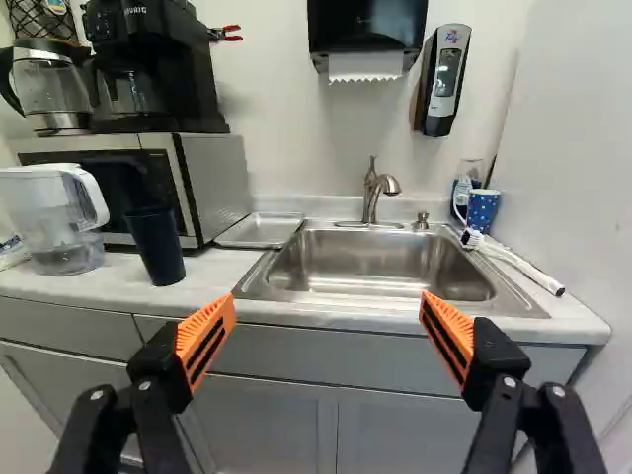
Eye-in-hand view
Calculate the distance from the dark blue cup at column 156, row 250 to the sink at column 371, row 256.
Straight line: 64 centimeters.
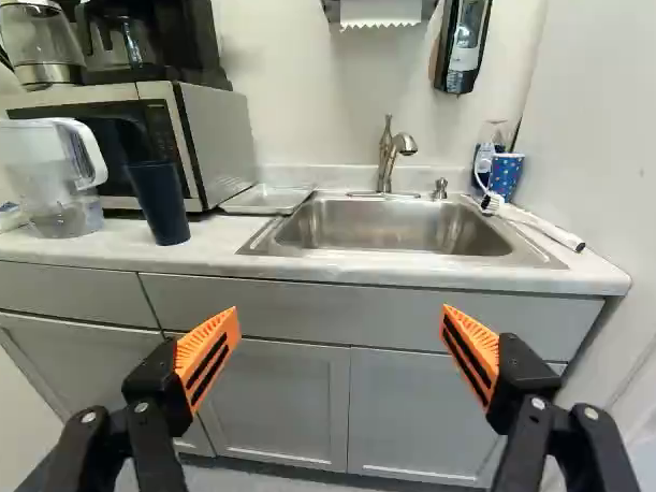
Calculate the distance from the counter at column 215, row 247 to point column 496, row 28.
Straight line: 100 centimeters.
